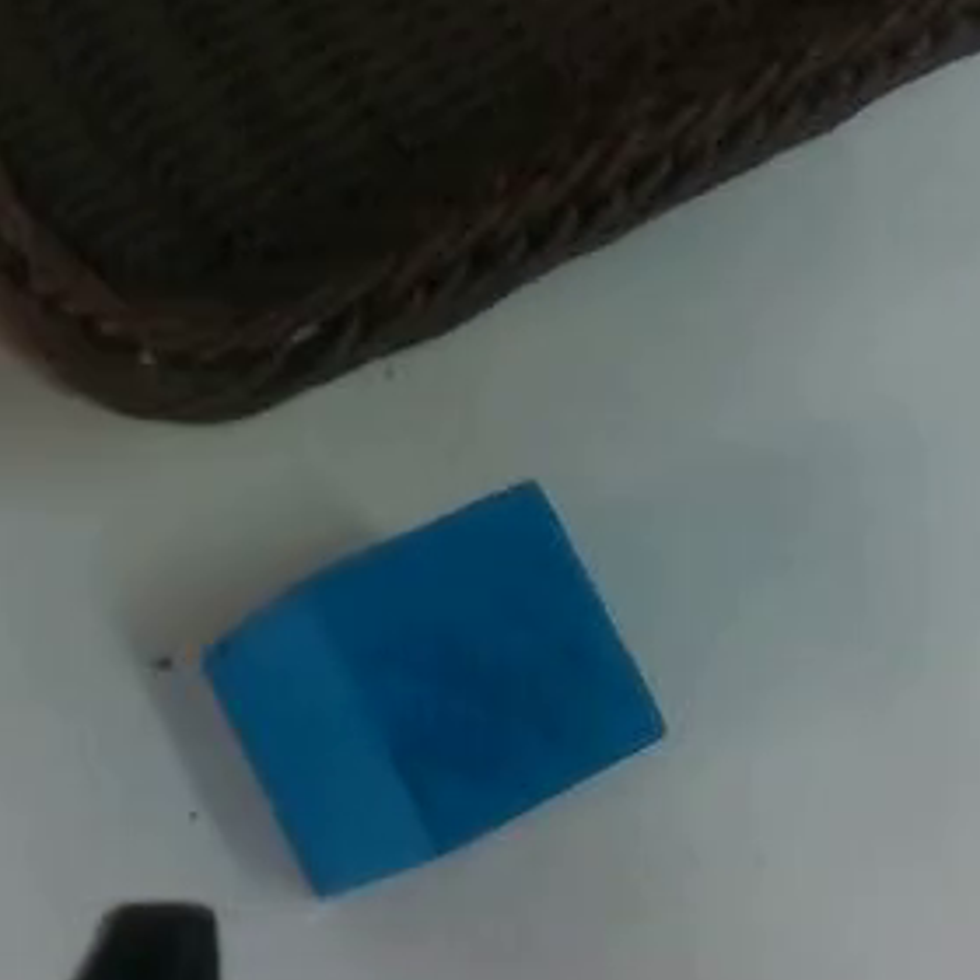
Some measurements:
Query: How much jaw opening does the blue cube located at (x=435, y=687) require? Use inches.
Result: 1.9in
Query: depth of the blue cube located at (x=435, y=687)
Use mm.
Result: 337mm
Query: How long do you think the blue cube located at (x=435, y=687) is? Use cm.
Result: 6.8cm
